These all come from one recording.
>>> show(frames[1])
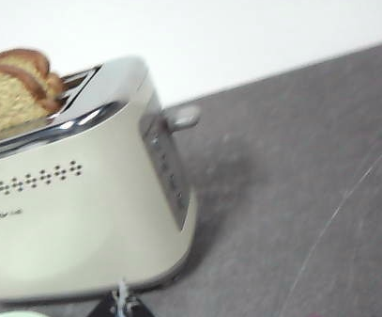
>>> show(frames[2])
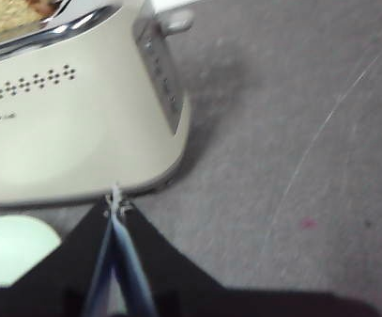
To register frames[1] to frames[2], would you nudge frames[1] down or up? Up.
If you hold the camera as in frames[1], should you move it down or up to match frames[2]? Down.
